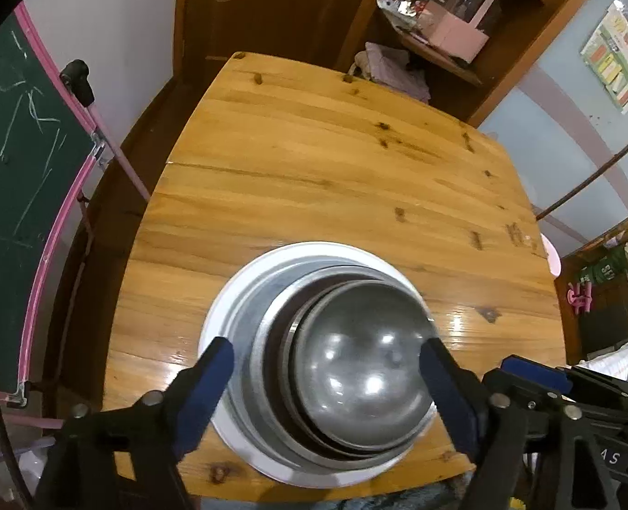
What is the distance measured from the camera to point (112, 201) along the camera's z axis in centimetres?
91.5

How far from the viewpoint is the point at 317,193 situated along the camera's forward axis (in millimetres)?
324

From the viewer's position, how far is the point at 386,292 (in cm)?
18.5

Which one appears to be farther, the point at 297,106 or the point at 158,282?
the point at 297,106

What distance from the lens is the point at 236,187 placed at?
0.983 ft

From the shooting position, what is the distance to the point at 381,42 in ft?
3.450

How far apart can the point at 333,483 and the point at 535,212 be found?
1566mm

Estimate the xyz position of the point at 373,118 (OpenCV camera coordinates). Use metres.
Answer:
(0.097, -0.231, 0.429)

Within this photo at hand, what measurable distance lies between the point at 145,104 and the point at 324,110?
1.160 m

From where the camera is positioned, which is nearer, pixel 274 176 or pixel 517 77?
pixel 274 176

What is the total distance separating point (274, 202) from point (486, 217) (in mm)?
345

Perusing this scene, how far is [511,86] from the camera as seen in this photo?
588 mm

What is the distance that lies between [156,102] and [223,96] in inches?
45.10

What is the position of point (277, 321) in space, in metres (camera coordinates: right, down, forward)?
(-0.024, 0.043, 0.178)

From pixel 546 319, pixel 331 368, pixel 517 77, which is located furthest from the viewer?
pixel 517 77

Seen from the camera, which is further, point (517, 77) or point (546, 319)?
point (517, 77)

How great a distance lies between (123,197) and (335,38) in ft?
3.916

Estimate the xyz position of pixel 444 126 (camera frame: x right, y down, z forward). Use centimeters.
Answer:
(26.7, -27.0, 49.9)

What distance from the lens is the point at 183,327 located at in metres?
0.225

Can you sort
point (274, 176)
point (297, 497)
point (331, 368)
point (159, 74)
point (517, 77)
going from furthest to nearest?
point (159, 74)
point (517, 77)
point (274, 176)
point (297, 497)
point (331, 368)

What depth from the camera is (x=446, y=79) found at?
2.835 ft

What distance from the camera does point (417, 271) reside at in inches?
12.39

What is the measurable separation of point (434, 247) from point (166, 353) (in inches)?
12.81
